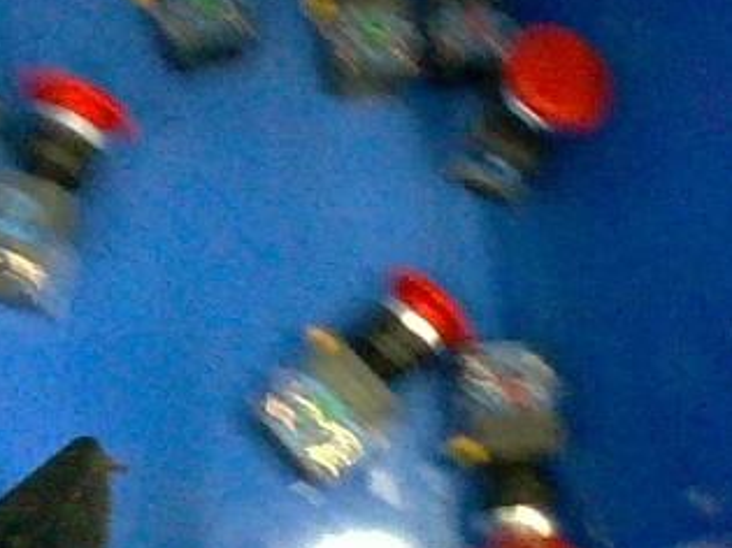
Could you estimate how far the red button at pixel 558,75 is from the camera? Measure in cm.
32.2 centimeters
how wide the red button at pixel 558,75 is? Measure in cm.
4.2 centimeters
